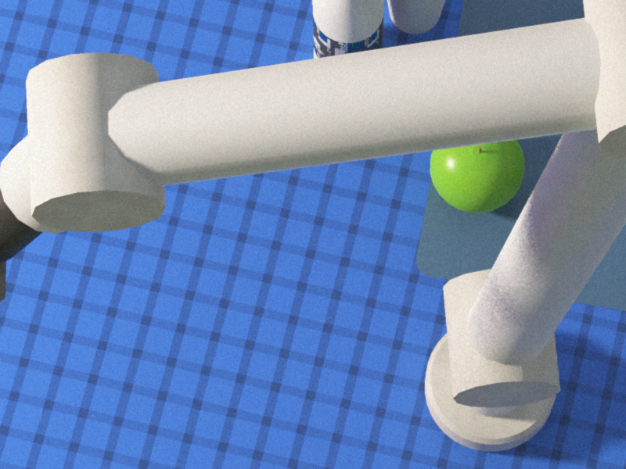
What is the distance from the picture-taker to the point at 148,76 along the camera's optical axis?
164.5 centimetres

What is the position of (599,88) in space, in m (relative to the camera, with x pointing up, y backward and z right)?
(0.083, -1.477, 0.162)

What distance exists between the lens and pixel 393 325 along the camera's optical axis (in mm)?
2233

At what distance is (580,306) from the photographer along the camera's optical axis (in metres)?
2.237

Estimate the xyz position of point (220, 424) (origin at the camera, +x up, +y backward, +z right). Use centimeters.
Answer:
(-16.2, -220.9, -7.9)

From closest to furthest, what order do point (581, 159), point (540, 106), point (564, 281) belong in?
point (540, 106)
point (581, 159)
point (564, 281)

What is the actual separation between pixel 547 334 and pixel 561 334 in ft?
0.951

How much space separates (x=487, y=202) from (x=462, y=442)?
0.672 ft

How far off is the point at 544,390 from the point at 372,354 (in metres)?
0.228

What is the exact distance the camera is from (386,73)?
1535 mm

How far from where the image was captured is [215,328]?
2.234 meters

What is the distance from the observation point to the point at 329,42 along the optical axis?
2.200 metres

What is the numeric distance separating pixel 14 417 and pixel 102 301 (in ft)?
0.412

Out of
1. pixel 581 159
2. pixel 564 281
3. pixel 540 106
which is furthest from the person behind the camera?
pixel 564 281

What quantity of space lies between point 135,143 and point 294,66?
112mm

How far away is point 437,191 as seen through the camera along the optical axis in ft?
7.323

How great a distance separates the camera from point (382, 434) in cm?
220.5

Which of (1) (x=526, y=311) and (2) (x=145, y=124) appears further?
(1) (x=526, y=311)

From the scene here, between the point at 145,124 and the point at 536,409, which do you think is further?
the point at 536,409

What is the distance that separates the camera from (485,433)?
85.38 inches

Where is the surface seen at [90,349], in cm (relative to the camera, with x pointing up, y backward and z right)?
(-9.9, -222.9, -19.1)

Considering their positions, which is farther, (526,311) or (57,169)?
(526,311)

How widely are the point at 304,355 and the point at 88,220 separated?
1.963 feet
